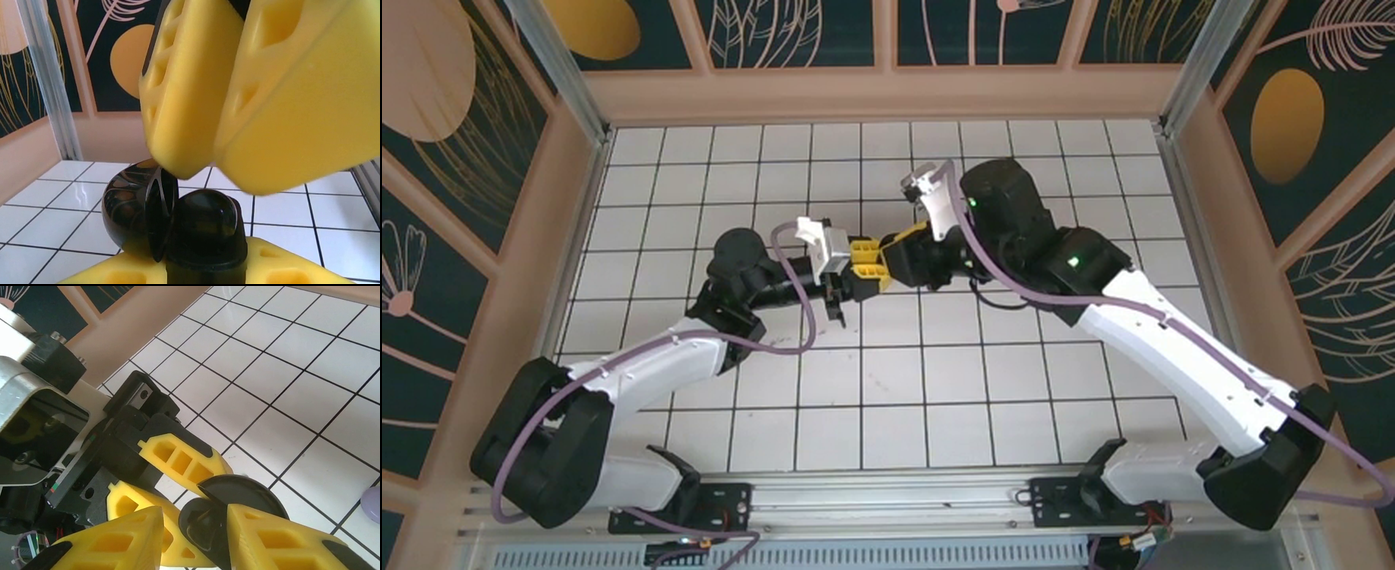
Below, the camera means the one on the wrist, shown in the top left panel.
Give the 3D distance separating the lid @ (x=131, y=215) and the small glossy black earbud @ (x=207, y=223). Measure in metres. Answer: 0.018 meters
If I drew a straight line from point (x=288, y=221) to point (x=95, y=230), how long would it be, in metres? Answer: 0.328 meters
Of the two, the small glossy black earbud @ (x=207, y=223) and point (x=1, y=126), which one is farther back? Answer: point (x=1, y=126)
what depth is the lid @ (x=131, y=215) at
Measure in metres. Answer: 0.070 meters
